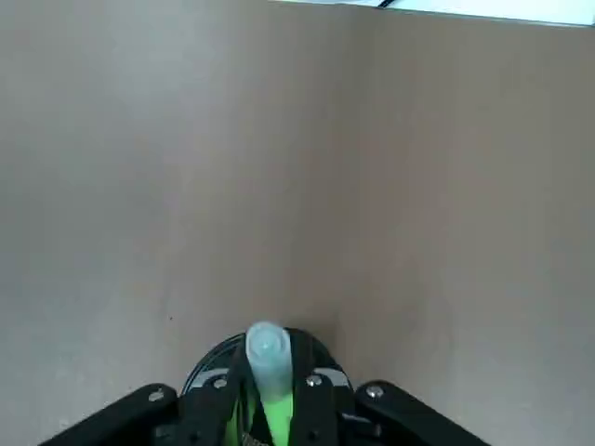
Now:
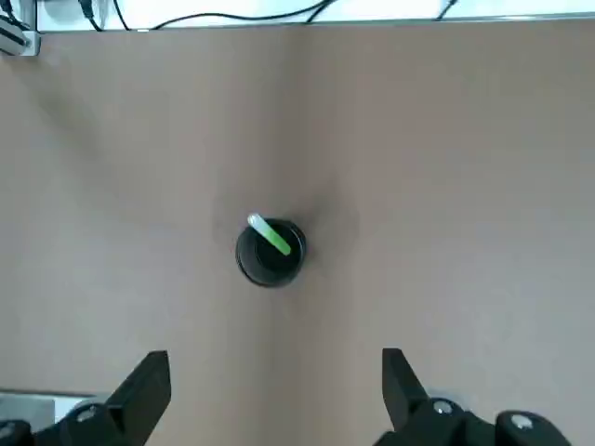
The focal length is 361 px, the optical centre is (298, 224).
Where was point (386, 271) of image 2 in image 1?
out of view
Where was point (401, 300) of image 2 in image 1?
out of view
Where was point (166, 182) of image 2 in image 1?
[86, 223]
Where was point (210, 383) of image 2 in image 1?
out of view
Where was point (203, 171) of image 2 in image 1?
[158, 212]
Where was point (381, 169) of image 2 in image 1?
[501, 256]
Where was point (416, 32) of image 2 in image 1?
[561, 40]
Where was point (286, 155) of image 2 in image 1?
[320, 206]
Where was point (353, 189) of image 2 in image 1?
[445, 287]
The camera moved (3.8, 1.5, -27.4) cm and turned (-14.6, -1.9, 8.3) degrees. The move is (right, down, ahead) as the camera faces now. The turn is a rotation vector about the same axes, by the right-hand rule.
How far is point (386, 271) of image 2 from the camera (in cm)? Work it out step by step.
Same point in image 1: out of view, so can't triangulate
Depth ≈ 53.9 cm
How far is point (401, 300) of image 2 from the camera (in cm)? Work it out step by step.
Same point in image 1: out of view, so can't triangulate
Depth ≈ 53.7 cm
